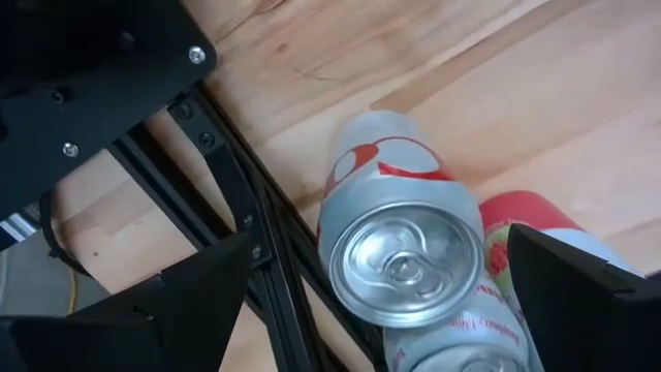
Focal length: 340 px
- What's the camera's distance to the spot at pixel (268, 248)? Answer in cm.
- roughly 19.4 cm
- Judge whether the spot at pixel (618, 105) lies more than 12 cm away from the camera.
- yes
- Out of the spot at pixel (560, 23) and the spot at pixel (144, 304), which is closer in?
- the spot at pixel (144, 304)
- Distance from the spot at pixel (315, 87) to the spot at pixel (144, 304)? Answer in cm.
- roughly 17.3 cm
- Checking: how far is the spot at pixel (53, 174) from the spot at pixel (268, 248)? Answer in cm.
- roughly 15.3 cm
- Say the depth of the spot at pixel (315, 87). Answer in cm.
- roughly 21.2 cm
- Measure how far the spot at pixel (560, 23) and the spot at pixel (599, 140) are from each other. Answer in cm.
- roughly 8.2 cm
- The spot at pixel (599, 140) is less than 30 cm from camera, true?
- yes
